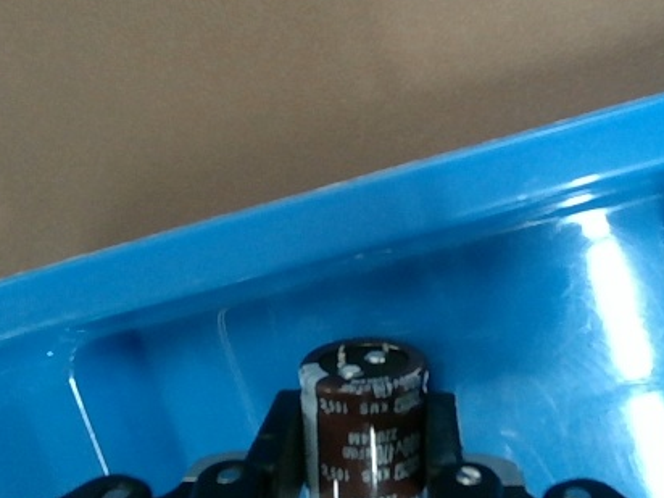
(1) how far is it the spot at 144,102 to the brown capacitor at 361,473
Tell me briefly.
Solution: It comes to 10.6 centimeters.
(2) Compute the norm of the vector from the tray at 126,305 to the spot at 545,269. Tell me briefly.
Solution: About 9.8 centimeters apart.
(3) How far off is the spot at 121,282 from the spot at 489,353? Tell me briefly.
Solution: Just about 9.0 centimeters.
